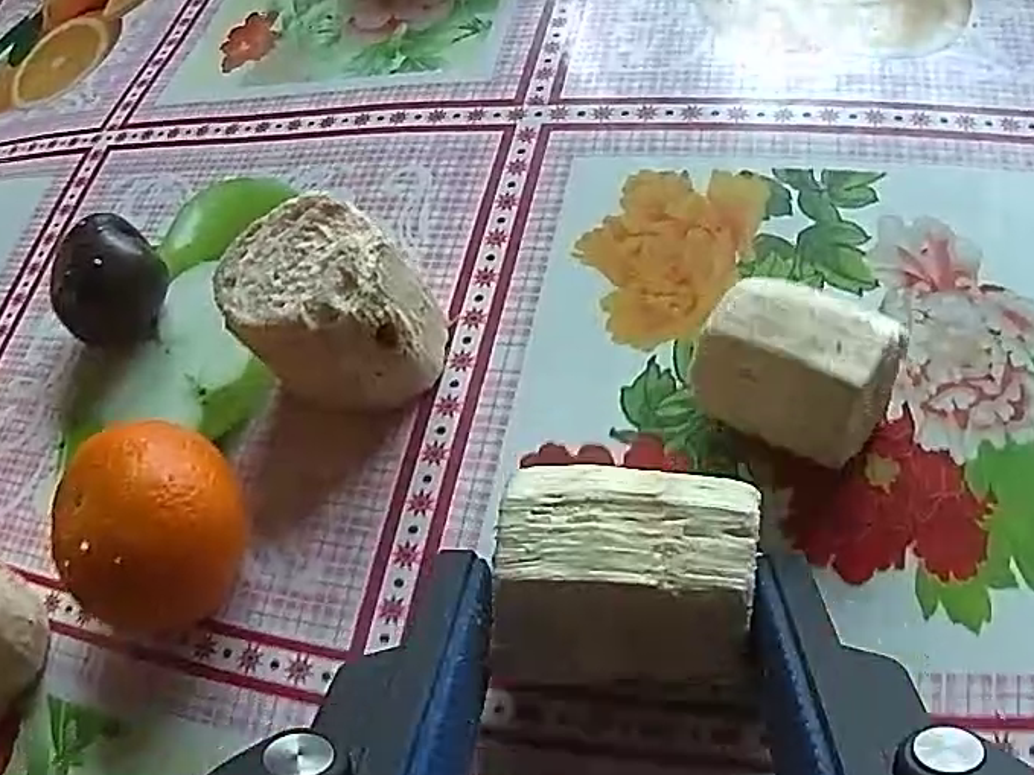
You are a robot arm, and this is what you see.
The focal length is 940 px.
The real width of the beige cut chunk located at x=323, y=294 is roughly 29 mm.
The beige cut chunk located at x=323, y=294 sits 144 mm from the camera.
